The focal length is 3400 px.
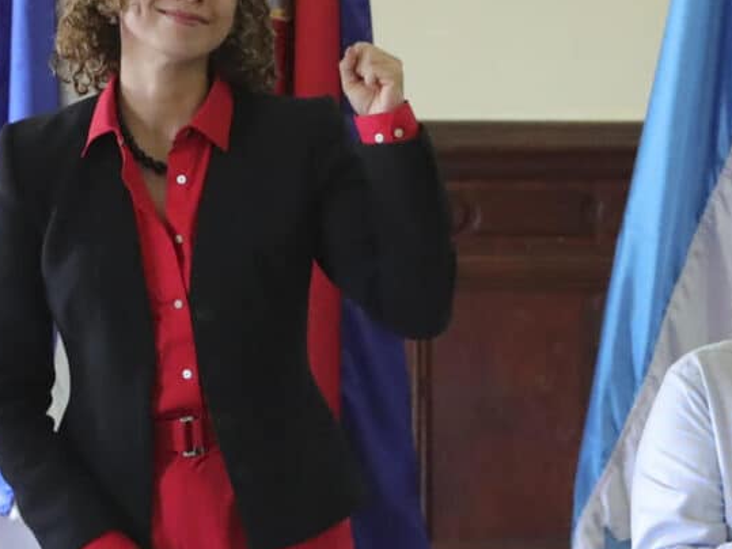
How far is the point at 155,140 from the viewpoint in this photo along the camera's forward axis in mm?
4287

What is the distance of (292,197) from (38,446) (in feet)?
1.44

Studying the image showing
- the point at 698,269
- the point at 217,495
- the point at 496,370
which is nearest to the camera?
the point at 217,495

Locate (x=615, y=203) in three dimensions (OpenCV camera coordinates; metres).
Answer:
(0.67, -0.19, 9.13)

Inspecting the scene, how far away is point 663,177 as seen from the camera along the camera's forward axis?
20.7 ft

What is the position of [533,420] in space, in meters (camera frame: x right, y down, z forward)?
(0.45, 0.39, 9.17)

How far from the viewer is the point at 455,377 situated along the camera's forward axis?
917 centimetres

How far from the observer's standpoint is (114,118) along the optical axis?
4258 mm

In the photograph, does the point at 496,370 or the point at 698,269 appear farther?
the point at 496,370

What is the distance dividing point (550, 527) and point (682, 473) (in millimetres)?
4659

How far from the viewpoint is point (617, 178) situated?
914cm

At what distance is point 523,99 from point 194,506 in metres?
5.41

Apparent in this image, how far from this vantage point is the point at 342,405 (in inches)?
257

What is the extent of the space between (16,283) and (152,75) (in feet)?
1.04

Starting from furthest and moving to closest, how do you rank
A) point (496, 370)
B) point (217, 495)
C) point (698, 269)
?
point (496, 370)
point (698, 269)
point (217, 495)

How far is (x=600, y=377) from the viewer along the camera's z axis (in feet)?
20.9

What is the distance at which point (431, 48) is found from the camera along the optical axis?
31.0 feet

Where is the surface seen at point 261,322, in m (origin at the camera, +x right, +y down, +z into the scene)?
(-0.13, 0.06, 4.16)

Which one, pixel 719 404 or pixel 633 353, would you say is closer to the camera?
pixel 719 404

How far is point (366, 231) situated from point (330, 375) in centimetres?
227

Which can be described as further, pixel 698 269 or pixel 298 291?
pixel 698 269

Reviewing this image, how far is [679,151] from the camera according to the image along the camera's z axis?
6.31 meters

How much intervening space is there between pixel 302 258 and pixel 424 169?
25cm
